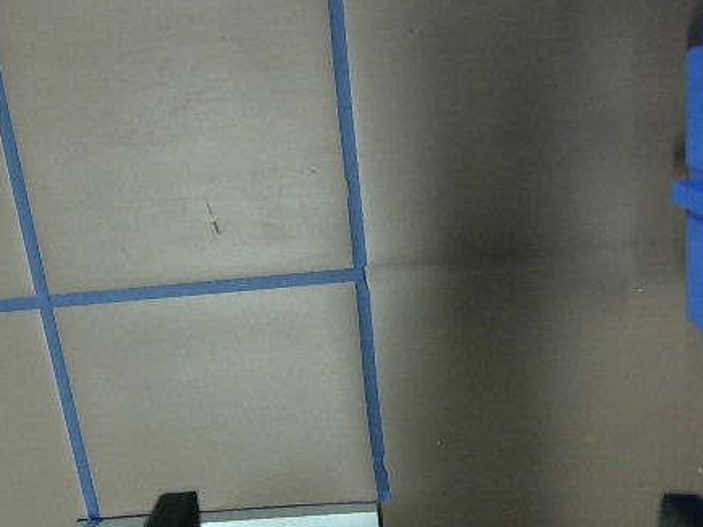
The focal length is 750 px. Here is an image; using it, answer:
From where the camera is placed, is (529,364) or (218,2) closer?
(218,2)

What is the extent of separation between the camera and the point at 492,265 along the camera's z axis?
0.538m

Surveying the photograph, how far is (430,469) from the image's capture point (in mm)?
586

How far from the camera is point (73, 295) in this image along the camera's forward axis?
56.0cm

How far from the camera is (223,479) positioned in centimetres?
59.8

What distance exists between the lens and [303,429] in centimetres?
58.2

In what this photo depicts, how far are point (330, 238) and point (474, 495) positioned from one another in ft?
0.777

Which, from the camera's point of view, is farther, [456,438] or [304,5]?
[456,438]

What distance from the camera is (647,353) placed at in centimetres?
55.0

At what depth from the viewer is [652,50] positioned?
491 mm

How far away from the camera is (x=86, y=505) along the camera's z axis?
0.612 m

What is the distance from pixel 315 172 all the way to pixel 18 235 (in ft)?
0.737

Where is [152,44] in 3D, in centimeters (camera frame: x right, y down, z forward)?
(-13.4, -14.8, 50.6)

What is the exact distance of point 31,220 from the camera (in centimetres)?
54.6

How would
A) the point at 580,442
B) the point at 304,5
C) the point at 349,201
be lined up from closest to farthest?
1. the point at 304,5
2. the point at 349,201
3. the point at 580,442

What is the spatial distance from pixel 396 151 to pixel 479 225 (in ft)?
0.259

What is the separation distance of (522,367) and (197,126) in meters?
0.294

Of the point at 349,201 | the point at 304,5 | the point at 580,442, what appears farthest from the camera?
the point at 580,442

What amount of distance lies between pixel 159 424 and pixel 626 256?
0.375m

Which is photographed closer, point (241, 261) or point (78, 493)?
point (241, 261)

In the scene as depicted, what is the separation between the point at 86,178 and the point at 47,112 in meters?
0.052

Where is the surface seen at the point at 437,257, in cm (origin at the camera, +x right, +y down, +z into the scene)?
(6.2, -0.4, 53.8)

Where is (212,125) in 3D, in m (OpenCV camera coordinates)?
(-0.096, -0.096, 0.520)
